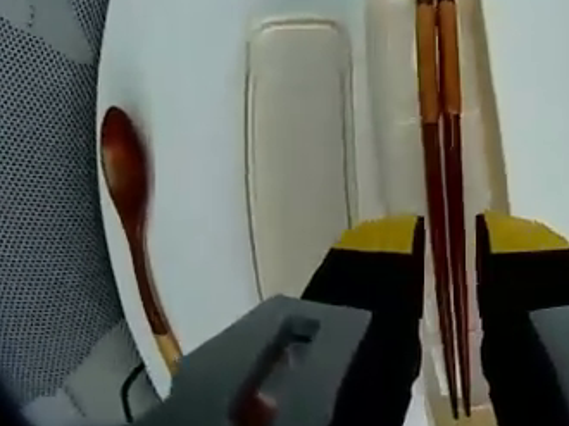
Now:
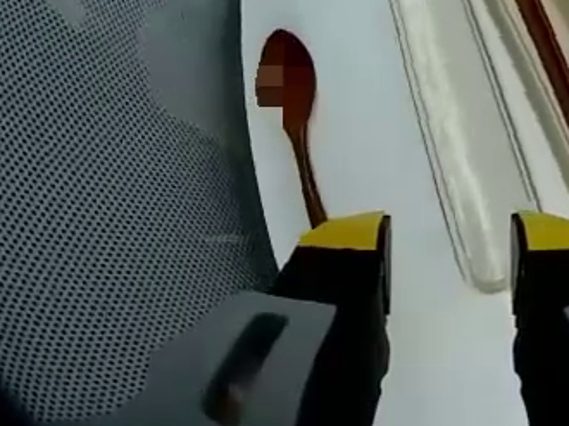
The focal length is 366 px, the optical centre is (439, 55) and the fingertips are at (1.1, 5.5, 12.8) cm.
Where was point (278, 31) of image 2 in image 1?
[113, 110]
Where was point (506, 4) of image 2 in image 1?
[405, 133]
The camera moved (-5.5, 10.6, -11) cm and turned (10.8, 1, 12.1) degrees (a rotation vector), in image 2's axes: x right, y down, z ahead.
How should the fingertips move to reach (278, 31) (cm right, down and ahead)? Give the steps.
Match in image 1: (113, 110)
Lens distortion: too large to triangulate
Estimated depth ≈ 23.2 cm
Right of the camera ≈ -11.0 cm
Down from the camera ≈ -1.6 cm
From the fingertips = (right, down, depth) − fingertips = (-11.0, -1.6, 23.2) − (1.1, 5.5, 12.8) = (-12.1, -7.1, 10.4) cm
If I closed now, would that point be between the fingertips? no
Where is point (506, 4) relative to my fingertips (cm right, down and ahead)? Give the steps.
Match in image 1: (405, 133)
Lens distortion: small
Without the rotation = (405, 133) rotated by (-10.8, -1, -12.1) degrees = (422, 215)
Disparity in y = 215 − 4 = 211 px
Pixels from centre = 215 − 55 = 160 px
Depth = (focal length × move down − pixels from centre × move ahead) / disparity = (366 × 10.6 − 160 × (-11)) / 211 = (3879.6 − (-1760)) / 211 = 5639.6 / 211 = 26.7 cm
Right of the camera = (x − centre x) × depth / focal length = (506 − 439) × 26.7 / 366 = 4.9 cm
Down from the camera = (y − centre y) × depth / focal length = (4 − 55) × 26.7 / 366 = -3.7 cm
From the fingertips = (right, down, depth) − fingertips = (4.9, -3.7, 26.7) − (1.1, 5.5, 12.8) = (3.8, -9.2, 13.9) cm
If I closed now, would that point be between the fingertips? no
